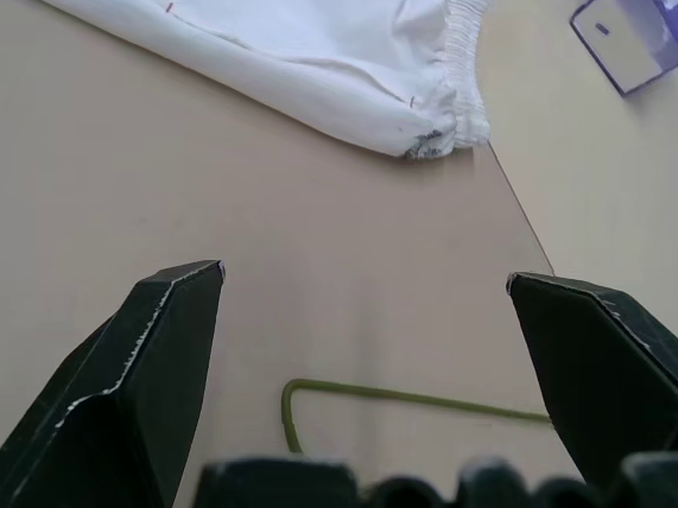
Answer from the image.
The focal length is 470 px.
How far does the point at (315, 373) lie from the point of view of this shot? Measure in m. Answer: About 0.200 metres.
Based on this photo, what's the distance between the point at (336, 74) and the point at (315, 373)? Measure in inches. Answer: About 6.4 inches.
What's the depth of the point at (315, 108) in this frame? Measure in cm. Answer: About 24.5 centimetres.
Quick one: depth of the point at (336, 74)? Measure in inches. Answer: About 10.3 inches.
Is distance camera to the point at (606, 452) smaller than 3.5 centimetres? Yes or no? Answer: No.
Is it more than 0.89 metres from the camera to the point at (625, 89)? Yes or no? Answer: No.
